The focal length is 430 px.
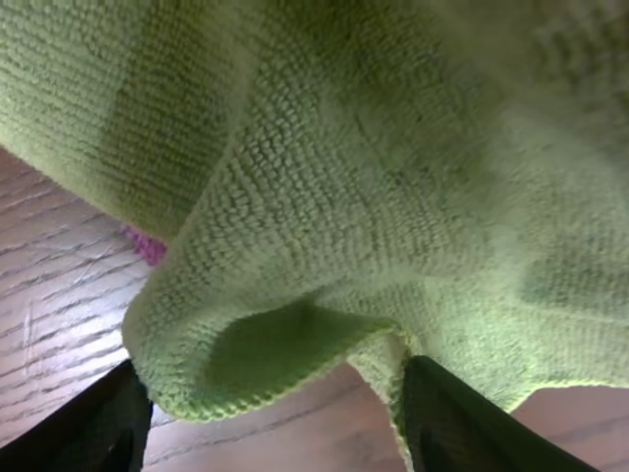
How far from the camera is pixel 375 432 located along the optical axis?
0.150 meters

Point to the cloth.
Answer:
(381, 156)

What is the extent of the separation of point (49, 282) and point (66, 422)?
5.9 centimetres

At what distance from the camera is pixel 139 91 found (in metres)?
0.079

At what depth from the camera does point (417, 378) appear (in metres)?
0.090

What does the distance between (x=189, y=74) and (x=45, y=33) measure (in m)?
0.026

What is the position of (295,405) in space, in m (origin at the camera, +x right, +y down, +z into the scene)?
(-0.007, 0.055, 0.139)

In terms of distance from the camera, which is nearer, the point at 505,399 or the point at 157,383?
the point at 157,383

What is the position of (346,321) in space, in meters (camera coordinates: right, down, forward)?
(0.007, 0.019, 0.096)

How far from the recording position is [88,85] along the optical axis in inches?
2.99

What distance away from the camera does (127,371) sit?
0.272 ft

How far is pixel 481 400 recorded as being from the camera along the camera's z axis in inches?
2.95

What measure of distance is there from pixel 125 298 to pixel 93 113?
5.5 centimetres

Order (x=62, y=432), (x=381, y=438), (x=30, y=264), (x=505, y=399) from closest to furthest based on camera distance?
(x=62, y=432) → (x=30, y=264) → (x=505, y=399) → (x=381, y=438)

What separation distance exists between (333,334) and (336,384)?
51 mm

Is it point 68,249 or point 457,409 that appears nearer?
point 457,409

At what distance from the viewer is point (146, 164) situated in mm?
85

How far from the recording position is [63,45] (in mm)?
72
